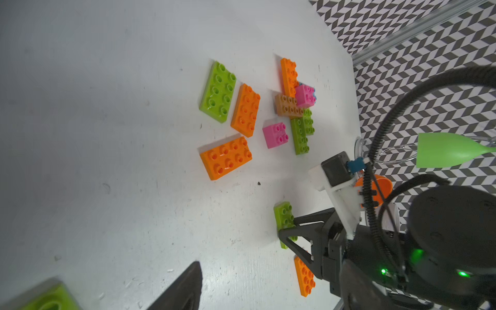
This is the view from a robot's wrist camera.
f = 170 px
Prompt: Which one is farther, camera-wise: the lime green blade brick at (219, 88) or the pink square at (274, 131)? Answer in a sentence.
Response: Of the lime green blade brick at (219, 88) and the pink square at (274, 131), the one farther from the camera is the pink square.

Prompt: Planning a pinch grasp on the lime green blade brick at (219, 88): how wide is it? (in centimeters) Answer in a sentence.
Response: The width of the lime green blade brick at (219, 88) is 3.5 centimeters.

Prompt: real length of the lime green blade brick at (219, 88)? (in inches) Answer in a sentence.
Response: Judging from the image, the lime green blade brick at (219, 88) is about 2.6 inches long.

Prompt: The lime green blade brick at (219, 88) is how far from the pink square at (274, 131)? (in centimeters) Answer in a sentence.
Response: A straight line from the pink square at (274, 131) to the lime green blade brick at (219, 88) would be 9.7 centimeters long.

